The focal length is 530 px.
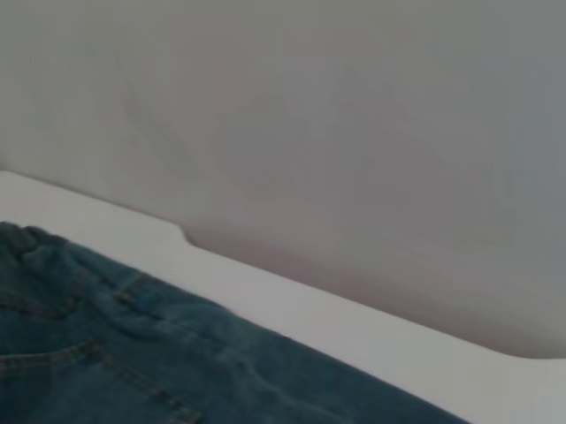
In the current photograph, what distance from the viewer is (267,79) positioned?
1.328ft

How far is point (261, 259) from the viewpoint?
50.4cm

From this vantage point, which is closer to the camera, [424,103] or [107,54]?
[424,103]

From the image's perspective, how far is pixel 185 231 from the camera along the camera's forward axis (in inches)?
21.96

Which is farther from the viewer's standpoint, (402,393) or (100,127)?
(100,127)

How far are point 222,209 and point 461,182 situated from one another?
0.235 metres

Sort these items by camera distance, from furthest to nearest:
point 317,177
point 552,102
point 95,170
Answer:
point 95,170
point 317,177
point 552,102

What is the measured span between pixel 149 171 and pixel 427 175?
0.988 ft

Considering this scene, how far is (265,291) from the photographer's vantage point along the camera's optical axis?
44.3cm

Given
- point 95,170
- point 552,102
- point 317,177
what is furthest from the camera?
point 95,170

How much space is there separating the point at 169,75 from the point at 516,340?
347 millimetres

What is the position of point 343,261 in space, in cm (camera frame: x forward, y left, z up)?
(44.2, -4.5, -4.0)

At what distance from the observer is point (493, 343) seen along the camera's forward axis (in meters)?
0.389

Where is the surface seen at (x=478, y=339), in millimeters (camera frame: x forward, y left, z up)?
(396, -139, -93)

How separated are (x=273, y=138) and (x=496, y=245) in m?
0.184

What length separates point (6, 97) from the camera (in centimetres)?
65.3

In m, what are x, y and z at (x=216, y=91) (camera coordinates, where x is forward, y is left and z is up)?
(0.442, 0.060, 0.101)

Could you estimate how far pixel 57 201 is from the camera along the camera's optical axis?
657 millimetres

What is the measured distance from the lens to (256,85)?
414 mm

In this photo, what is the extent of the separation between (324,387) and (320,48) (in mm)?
223

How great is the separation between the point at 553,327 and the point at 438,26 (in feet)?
0.687

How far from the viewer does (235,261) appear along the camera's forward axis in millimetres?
491

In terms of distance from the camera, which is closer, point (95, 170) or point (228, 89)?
point (228, 89)
